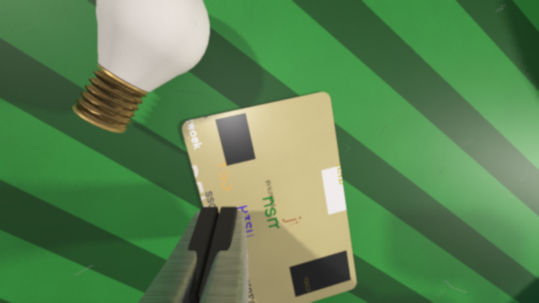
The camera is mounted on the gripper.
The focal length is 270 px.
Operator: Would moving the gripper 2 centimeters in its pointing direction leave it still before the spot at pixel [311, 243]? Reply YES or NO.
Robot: NO
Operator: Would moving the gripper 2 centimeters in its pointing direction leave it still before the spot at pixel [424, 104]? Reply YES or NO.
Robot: YES
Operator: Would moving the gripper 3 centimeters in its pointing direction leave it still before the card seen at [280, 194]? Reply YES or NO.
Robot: NO
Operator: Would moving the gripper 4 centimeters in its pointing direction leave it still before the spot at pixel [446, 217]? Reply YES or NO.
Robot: NO
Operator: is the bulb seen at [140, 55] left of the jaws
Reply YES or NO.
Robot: YES
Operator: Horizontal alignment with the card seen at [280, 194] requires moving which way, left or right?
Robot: right
